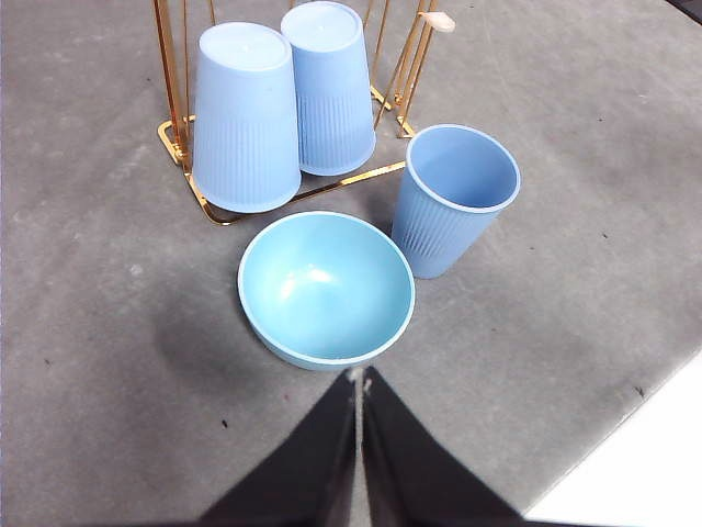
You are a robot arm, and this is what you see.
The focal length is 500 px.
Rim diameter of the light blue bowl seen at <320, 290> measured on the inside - 4.6 inches
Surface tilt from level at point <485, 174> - 79 degrees
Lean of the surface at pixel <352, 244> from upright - 29 degrees
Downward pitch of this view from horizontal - 55 degrees
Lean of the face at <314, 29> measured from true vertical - 86 degrees
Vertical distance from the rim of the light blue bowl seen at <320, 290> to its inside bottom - 2.0 inches
